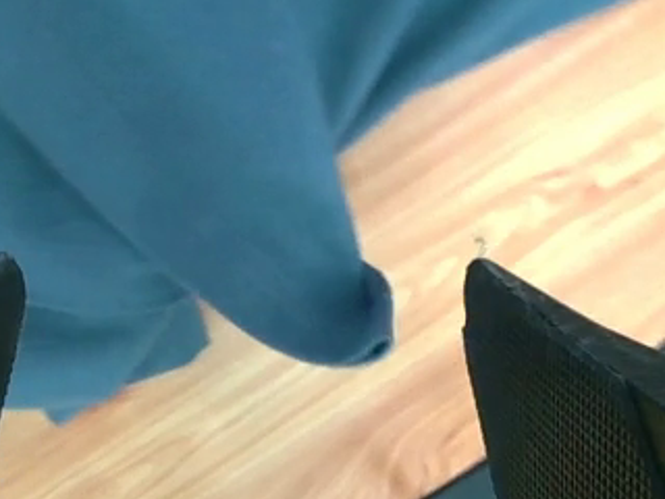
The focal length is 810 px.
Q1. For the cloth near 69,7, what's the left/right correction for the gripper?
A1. 4.5 centimeters to the left to line up with the cloth near 69,7.

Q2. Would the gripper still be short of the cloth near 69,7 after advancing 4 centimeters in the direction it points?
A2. yes

